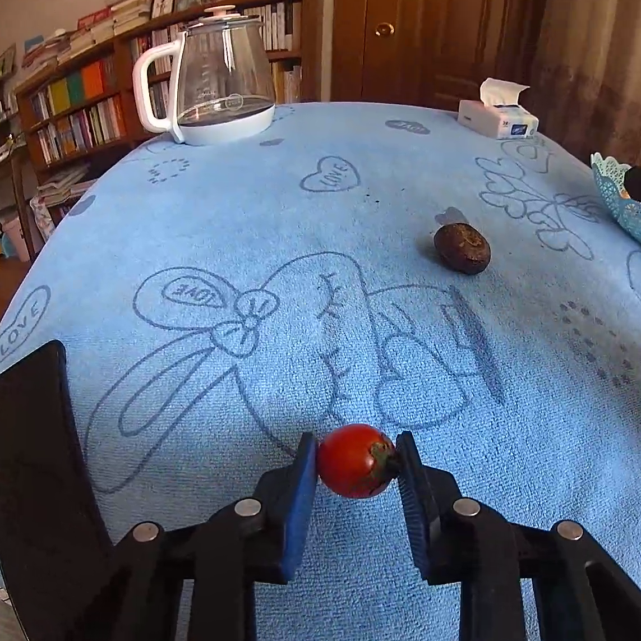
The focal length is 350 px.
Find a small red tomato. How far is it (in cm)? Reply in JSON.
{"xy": [355, 461], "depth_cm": 11.0}
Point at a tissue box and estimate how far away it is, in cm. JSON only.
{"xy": [498, 119], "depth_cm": 42.1}
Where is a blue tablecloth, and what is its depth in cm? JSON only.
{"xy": [248, 264], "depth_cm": 21.5}
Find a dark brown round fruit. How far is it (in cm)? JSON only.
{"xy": [461, 248], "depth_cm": 21.1}
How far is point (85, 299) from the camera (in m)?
0.183
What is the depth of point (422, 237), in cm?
24.8
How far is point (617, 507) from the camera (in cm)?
12.3
